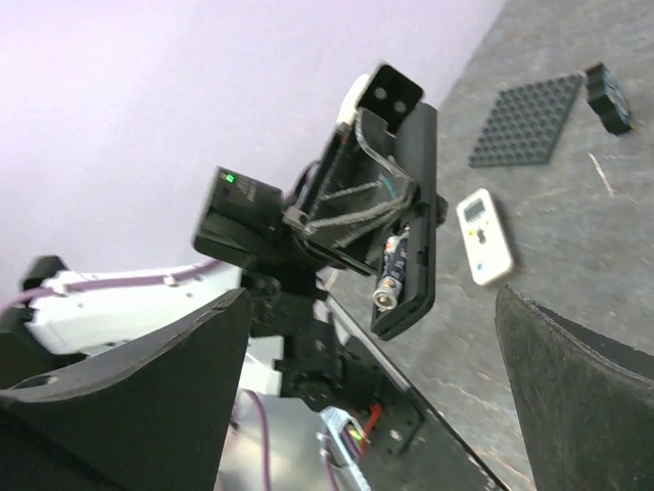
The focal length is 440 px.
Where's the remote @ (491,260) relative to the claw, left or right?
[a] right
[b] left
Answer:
[a] right
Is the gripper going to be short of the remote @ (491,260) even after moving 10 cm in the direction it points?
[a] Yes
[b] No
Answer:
[a] Yes
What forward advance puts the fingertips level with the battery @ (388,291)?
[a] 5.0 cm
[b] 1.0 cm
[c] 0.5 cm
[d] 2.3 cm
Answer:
[d] 2.3 cm
